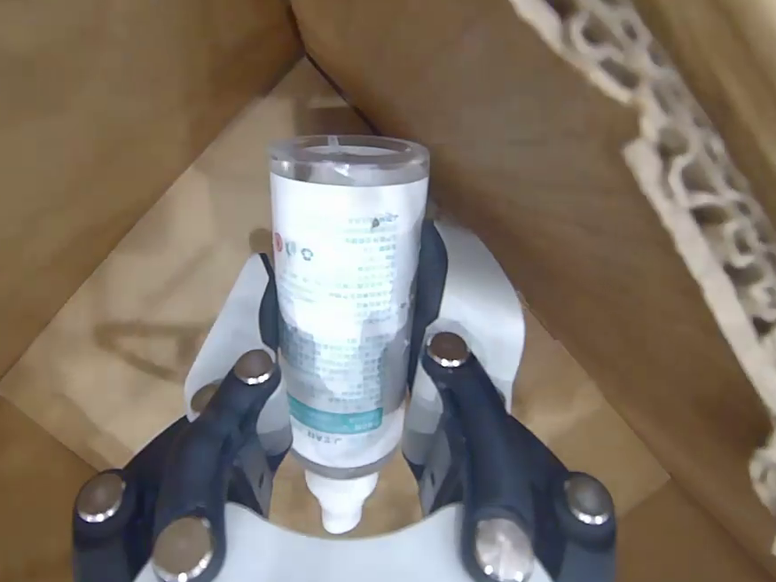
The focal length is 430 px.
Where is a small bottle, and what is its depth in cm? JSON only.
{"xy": [347, 200], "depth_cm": 9.6}
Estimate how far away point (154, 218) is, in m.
0.183
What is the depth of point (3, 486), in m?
0.155
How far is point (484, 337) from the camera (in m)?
0.092
